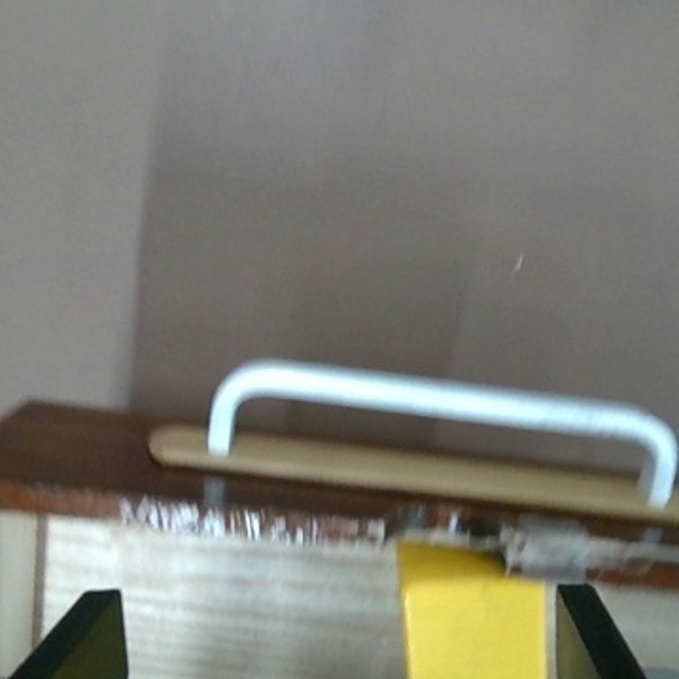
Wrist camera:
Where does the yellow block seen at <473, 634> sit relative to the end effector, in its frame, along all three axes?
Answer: right 0.040 m, down 0.051 m, forward 0.077 m
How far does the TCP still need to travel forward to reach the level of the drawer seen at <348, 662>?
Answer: 0.133 m
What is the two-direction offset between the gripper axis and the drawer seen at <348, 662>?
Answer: left 0.005 m, down 0.095 m
